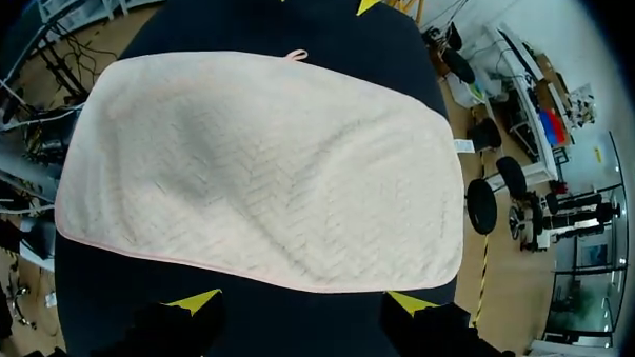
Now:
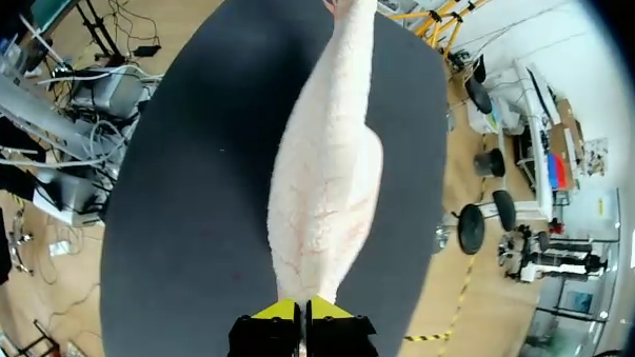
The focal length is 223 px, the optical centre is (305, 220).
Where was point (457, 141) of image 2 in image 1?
hidden
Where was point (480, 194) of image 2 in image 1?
[481, 168]
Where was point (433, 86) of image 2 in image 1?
[410, 45]
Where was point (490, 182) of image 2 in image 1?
[487, 155]
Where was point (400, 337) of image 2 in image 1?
hidden
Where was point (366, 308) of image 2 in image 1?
hidden
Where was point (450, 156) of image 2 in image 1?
hidden
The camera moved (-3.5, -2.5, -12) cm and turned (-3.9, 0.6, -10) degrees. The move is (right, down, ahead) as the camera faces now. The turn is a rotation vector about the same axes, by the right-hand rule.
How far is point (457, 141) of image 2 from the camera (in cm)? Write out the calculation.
In image 1: hidden, so can't triangulate
Depth ≈ 135.6 cm
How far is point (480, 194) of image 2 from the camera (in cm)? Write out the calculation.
In image 1: (481, 168)
Lens distortion: too large to triangulate
Depth ≈ 141.9 cm
